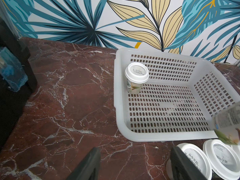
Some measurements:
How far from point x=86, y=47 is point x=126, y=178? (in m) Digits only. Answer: 0.465
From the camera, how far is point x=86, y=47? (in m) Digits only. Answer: 0.511
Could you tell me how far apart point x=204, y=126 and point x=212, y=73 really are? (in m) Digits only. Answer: 0.175
